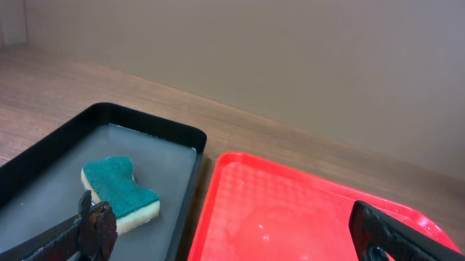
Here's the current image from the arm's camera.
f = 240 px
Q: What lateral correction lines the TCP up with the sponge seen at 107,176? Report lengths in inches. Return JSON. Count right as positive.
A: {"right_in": -5.6}
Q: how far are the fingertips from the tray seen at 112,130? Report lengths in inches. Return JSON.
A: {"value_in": 13.6}
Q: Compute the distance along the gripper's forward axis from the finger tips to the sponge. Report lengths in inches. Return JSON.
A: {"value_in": 5.6}
